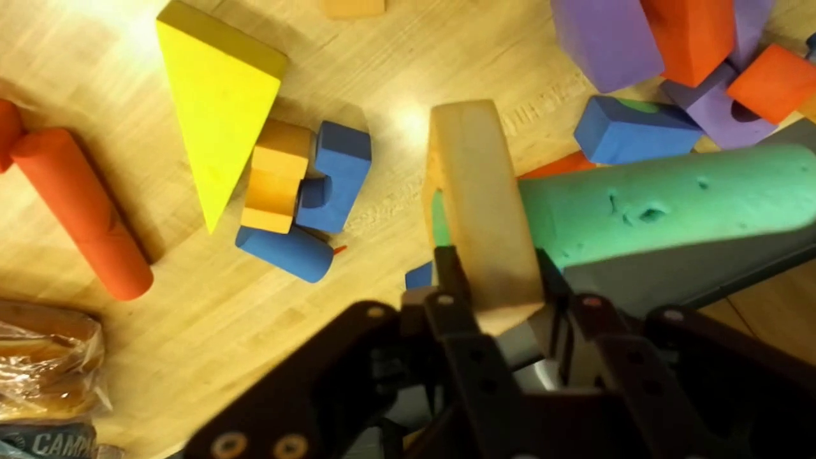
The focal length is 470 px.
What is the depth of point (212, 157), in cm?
31.5
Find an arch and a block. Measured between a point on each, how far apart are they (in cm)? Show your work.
Arch: pixel (341, 175), depth ≈ 33.3 cm
Block: pixel (482, 171), depth ≈ 16.9 cm
Gap in the image plane ≈ 7.7 cm
Depth gap = 33.3 - 16.9 = 16.4 cm
Straight-line distance = sqrt(gap in the image plane^2 + depth gap^2) = sqrt(7.7^2 + 16.4^2) = 18.1 cm
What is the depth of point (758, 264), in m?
2.020
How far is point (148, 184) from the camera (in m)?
0.369
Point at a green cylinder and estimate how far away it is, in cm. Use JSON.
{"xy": [675, 197], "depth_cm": 17.5}
